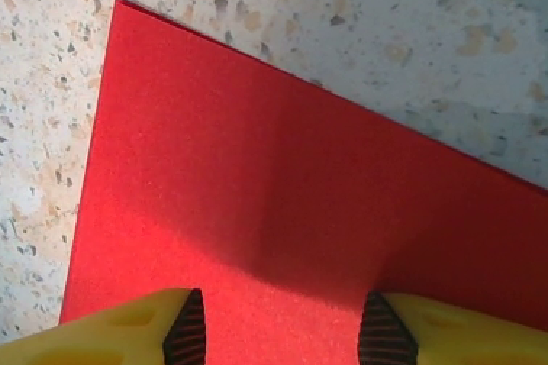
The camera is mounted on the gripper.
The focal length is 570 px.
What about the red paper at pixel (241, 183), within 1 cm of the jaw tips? No
